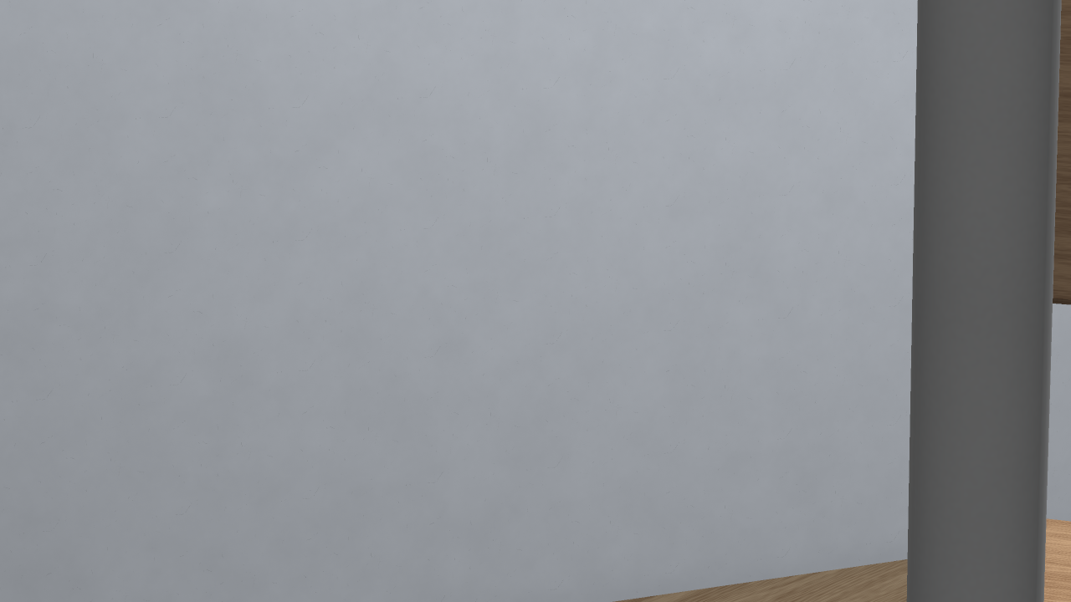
Input: Depth of the surface at (x=341, y=252) from the viewer?
(A) 6.53 m
(B) 3.26 m
(C) 1.63 m
Output: (B)
Input: How far is the surface at (x=934, y=390) from me, looking through this camera?
(A) 0.20 m
(B) 0.30 m
Output: (B)
Input: In this picture, how far from the camera is the surface at (x=743, y=155)?
(A) 7.03 m
(B) 29.81 m
(C) 3.41 m
(D) 14.48 m
Output: (C)
Input: For this image, determine the depth of the surface at (x=984, y=210).
(A) 0.16 m
(B) 1.01 m
(C) 0.55 m
(D) 0.30 m
Output: (D)
Input: How far away from the viewer does the surface at (x=288, y=307) sit?
(A) 24.79 m
(B) 12.59 m
(C) 6.39 m
(D) 3.25 m
Output: (D)
